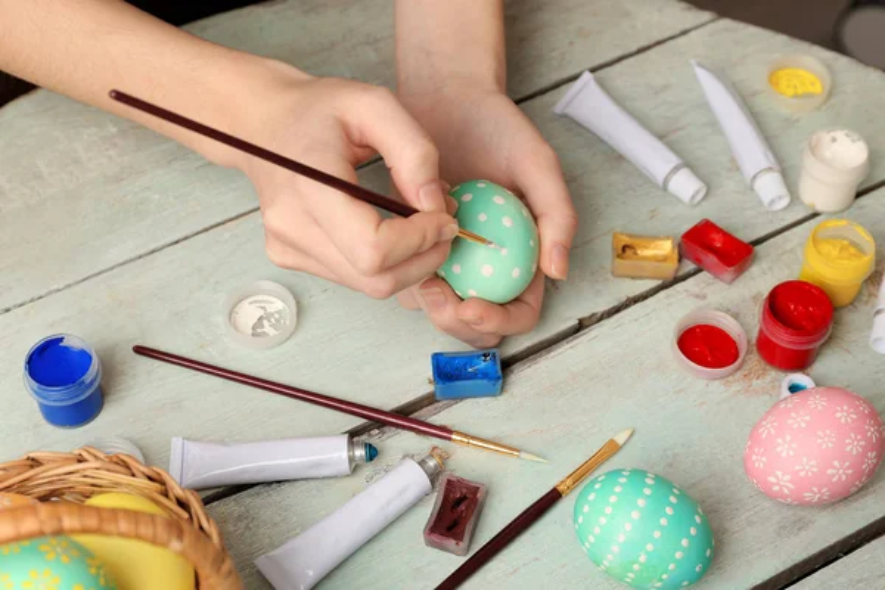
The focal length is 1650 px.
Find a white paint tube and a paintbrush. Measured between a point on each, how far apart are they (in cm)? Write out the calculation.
White paint tube: pixel (264, 460), depth ≈ 68.4 cm
Paintbrush: pixel (337, 404), depth ≈ 70.7 cm
Gap in the image plane ≈ 3.6 cm
Depth gap = 70.7 - 68.4 = 2.3 cm
Straight-line distance = √(gap in the image plane² + depth gap²) = √(3.6² + 2.3²) = 4.3 cm
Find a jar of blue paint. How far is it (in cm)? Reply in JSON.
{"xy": [65, 381], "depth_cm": 70.5}
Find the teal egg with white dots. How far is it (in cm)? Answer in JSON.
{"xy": [491, 260], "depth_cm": 69.6}
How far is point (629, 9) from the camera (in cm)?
85.3
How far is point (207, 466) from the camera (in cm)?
68.5
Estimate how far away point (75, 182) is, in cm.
78.8
